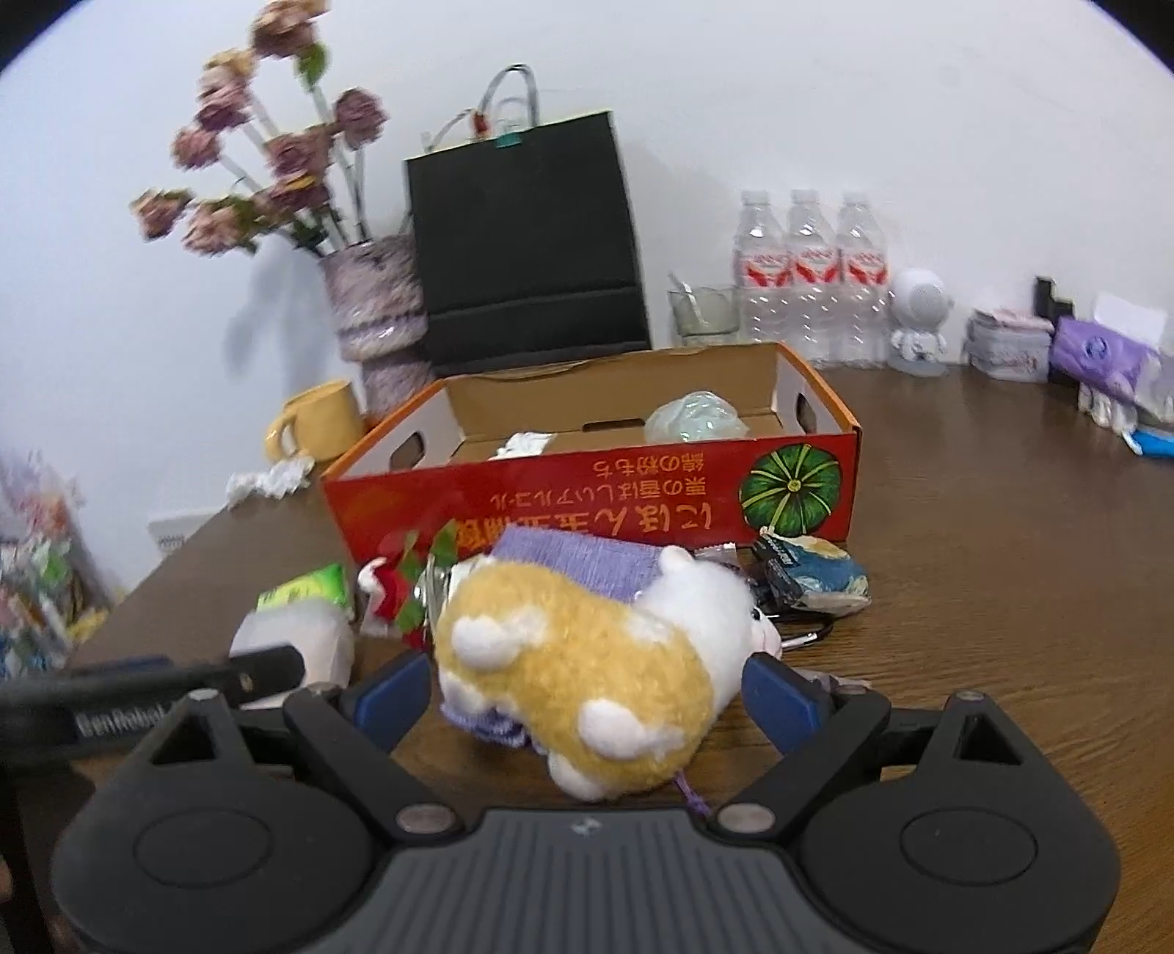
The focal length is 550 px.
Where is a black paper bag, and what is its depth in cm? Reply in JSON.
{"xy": [527, 263], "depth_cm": 55.4}
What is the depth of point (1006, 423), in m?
0.423
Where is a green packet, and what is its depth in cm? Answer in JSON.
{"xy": [328, 581], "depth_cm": 31.7}
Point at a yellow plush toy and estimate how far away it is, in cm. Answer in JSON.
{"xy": [621, 690], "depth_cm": 16.1}
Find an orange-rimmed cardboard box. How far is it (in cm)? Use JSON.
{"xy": [585, 465], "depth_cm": 29.5}
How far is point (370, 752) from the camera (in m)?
0.069
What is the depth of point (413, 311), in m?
0.626
